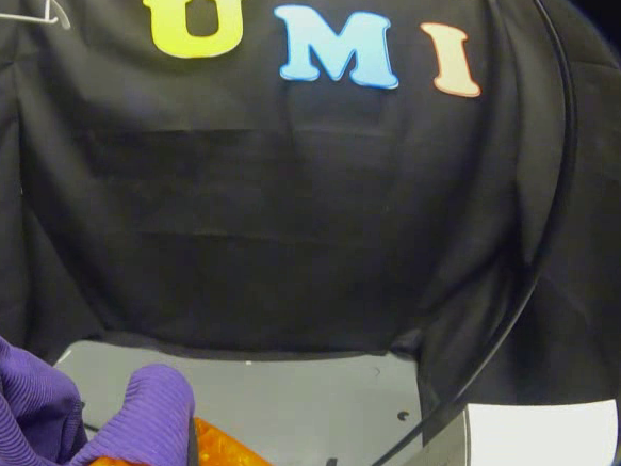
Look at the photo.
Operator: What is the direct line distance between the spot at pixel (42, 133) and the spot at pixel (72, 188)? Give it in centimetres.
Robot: 24.3 centimeters
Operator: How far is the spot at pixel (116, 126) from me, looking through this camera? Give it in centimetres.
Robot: 84.7 centimeters
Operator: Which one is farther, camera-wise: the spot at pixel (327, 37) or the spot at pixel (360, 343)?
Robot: the spot at pixel (360, 343)
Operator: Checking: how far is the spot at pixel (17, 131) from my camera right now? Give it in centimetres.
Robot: 78.6 centimeters
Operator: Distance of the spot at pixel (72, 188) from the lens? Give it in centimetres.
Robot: 86.5 centimeters
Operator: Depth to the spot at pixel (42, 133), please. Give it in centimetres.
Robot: 79.4 centimeters
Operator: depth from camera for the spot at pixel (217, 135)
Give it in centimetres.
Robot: 91.0 centimeters
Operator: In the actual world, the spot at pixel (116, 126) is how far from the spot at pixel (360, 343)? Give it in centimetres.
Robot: 122.1 centimeters
